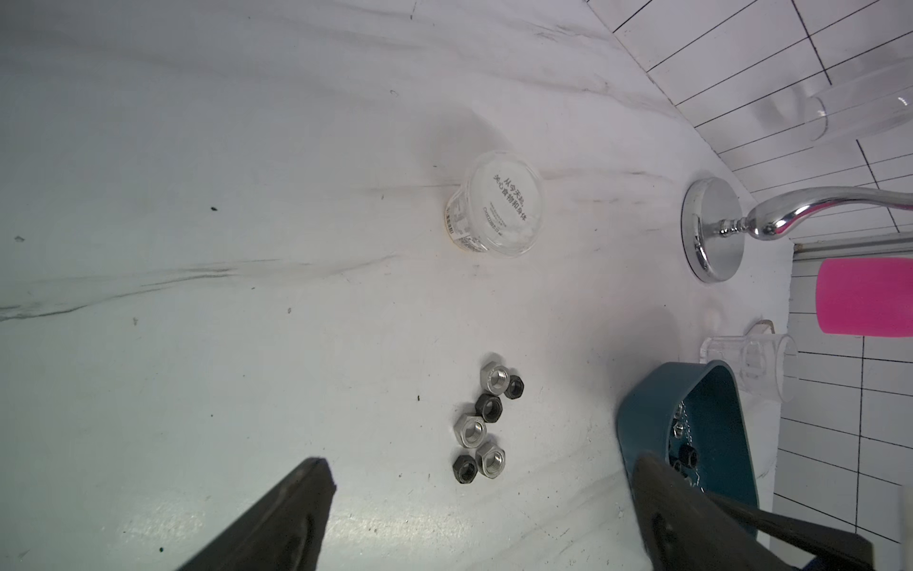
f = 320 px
Would the hand remain short of the silver nut at pixel x=471, y=431 following a 6 centimetres forward move along its axis? True or false?
Answer: true
